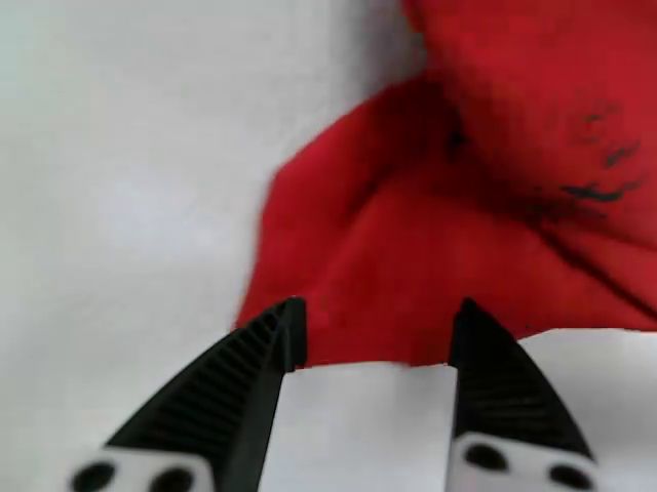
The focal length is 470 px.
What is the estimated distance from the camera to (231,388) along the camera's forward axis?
9.5 centimetres

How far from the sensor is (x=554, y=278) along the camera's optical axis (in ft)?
0.472

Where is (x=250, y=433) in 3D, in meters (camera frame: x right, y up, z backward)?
(-0.013, -0.038, -0.092)

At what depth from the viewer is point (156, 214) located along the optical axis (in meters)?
0.168

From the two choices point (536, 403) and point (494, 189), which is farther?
point (494, 189)

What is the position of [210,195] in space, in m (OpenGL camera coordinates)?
(-0.038, 0.016, -0.164)

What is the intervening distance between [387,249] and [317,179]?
0.106 ft

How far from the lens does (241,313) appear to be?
0.582 ft

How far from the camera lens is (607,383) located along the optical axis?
0.184 metres

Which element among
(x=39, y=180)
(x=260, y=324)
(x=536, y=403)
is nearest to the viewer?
(x=536, y=403)

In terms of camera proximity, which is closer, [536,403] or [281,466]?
[536,403]

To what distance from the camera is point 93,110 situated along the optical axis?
0.514 feet

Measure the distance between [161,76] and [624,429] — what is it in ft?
0.732

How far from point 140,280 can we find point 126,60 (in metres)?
0.078

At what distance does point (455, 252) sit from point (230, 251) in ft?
0.259

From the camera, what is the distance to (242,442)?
8.5 cm

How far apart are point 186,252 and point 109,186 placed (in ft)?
0.115

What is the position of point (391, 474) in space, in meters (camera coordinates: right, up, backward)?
(0.032, -0.101, -0.202)

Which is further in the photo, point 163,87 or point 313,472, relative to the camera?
point 313,472

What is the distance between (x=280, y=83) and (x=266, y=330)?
0.267 feet

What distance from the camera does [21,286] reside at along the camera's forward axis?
7.11 inches

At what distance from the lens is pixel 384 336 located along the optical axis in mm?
163

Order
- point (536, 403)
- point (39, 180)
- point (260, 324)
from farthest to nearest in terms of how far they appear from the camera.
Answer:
point (39, 180) > point (260, 324) > point (536, 403)
